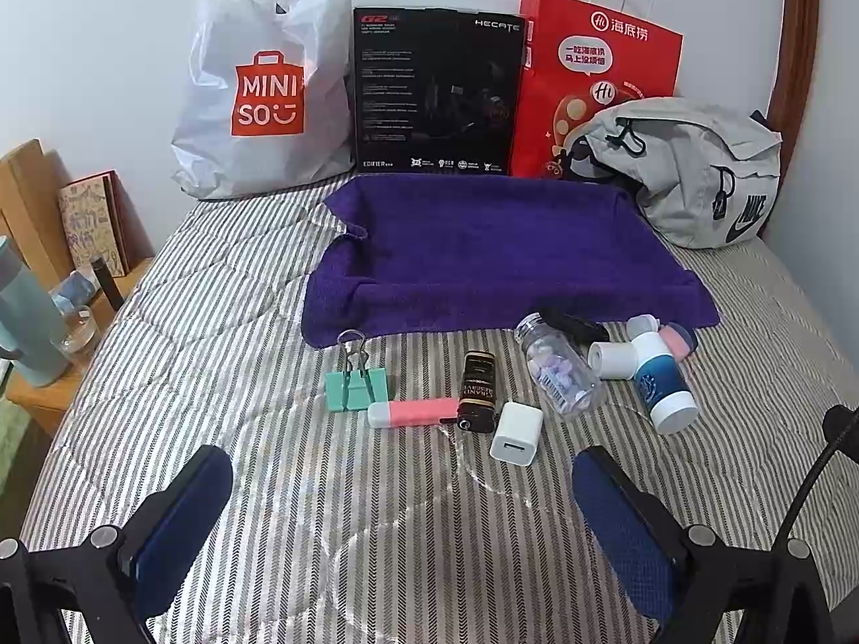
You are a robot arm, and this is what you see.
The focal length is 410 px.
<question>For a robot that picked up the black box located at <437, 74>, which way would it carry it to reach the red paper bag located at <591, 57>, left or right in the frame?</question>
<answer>right</answer>
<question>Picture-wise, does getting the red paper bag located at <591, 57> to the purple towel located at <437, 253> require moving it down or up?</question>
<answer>down</answer>
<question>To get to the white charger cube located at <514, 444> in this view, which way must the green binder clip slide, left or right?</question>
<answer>right</answer>
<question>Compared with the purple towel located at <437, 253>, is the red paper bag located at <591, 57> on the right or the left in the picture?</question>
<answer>right</answer>
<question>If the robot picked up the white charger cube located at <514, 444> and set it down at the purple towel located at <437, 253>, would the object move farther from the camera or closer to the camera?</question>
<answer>farther</answer>
